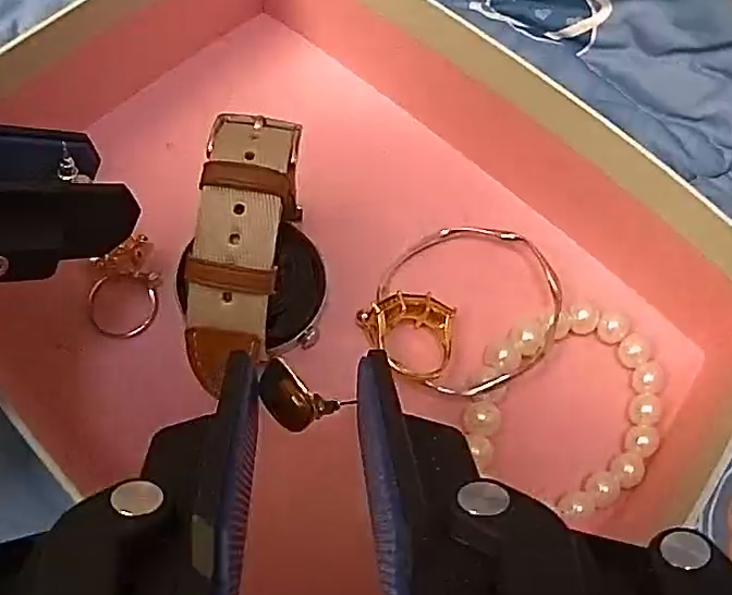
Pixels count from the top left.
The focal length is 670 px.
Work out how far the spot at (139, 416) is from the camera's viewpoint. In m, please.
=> roughly 0.16 metres
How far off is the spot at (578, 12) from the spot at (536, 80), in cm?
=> roughly 9 centimetres
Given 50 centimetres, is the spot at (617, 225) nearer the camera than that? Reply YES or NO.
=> YES
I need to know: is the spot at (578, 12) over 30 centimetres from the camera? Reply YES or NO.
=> NO
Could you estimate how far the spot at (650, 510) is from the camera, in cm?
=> roughly 15 centimetres
